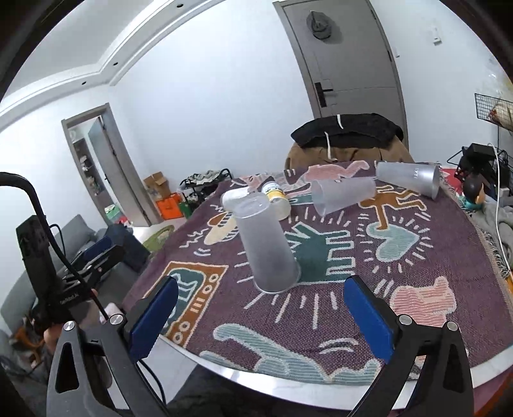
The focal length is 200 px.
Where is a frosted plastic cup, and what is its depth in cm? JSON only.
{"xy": [276, 271], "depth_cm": 29.4}
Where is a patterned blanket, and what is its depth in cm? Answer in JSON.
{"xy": [417, 251], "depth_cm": 26.2}
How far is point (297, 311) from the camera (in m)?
0.268
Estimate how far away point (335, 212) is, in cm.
44.2
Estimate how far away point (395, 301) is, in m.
0.214
